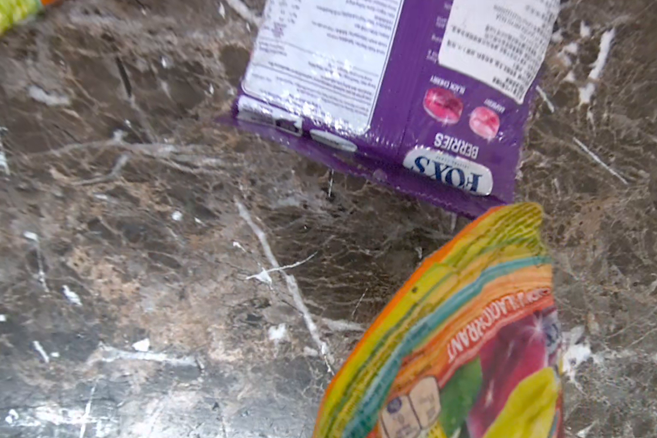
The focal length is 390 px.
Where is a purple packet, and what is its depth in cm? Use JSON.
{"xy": [405, 33], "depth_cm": 15.7}
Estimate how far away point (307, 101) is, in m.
0.16
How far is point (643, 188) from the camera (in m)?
0.21
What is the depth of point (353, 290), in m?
0.19
